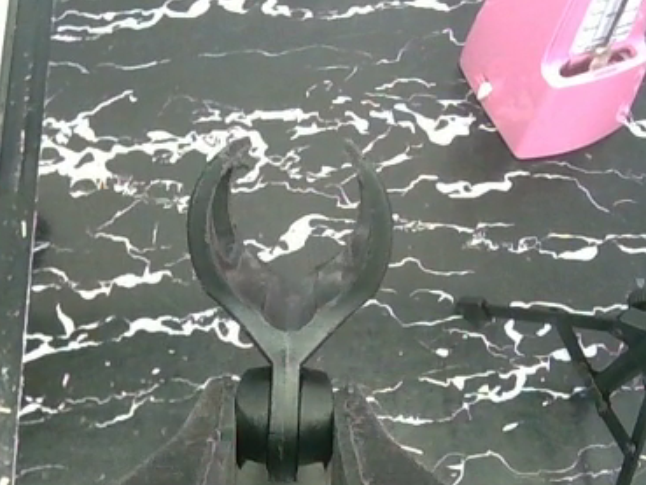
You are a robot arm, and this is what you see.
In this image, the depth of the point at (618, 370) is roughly 37.2 centimeters.
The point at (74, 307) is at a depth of 42.6 centimeters.
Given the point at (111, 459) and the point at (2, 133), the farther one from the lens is the point at (2, 133).
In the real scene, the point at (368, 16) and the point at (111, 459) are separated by 38.7 centimeters, point to point.
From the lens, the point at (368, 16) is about 56.4 centimeters away.
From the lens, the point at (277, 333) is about 12.5 centimeters away.
